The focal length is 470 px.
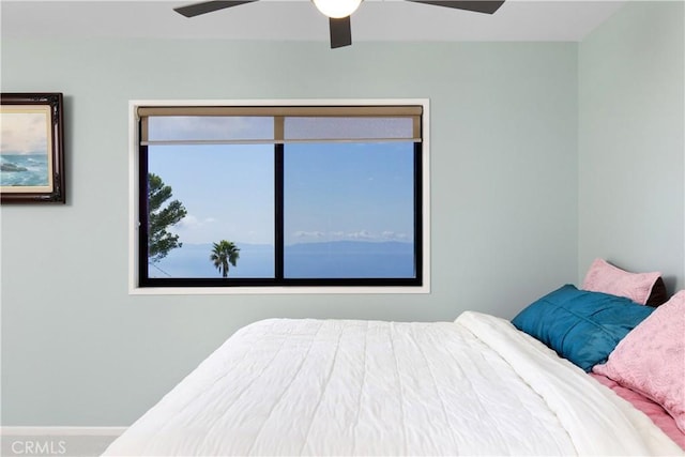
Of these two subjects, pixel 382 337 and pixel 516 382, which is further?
pixel 382 337

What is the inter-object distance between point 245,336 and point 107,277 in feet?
4.17

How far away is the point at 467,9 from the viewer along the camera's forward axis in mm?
1770

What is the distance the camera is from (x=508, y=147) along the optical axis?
114 inches

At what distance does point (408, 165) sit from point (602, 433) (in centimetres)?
224

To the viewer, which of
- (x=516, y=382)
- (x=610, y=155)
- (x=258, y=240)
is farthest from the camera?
(x=258, y=240)

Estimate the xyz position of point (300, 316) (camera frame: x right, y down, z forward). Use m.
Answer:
(-0.26, 0.54, 2.91)

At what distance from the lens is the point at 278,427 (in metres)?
1.20

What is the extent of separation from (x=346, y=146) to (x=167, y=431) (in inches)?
91.5

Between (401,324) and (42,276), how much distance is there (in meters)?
2.20

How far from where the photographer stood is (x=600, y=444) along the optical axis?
1.07 m

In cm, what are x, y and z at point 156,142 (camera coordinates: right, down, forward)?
(-115, -53, 292)

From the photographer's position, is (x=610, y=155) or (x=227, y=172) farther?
(x=227, y=172)

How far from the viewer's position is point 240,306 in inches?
114

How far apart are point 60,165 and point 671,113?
320cm

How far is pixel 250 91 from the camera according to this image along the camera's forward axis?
9.50ft

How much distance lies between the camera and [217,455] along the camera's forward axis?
1099 mm

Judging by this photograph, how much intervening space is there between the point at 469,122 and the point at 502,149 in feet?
0.86

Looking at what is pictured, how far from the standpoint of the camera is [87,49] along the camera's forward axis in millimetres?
2879

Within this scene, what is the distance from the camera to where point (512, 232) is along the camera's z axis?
290 cm

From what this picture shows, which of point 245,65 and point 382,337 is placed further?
point 245,65

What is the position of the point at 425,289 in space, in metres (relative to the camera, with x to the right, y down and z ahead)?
(0.51, 0.38, 2.90)

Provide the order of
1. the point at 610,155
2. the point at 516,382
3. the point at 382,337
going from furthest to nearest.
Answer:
the point at 610,155
the point at 382,337
the point at 516,382
